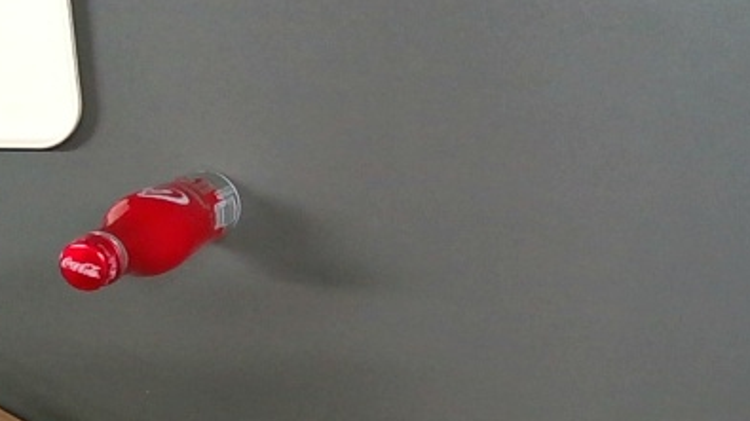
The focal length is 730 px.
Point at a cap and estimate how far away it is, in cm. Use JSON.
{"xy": [90, 260], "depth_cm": 37.1}
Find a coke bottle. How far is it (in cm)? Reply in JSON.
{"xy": [150, 232], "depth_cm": 41.6}
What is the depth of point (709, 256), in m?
0.53
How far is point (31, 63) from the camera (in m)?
0.52
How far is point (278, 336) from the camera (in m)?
0.57
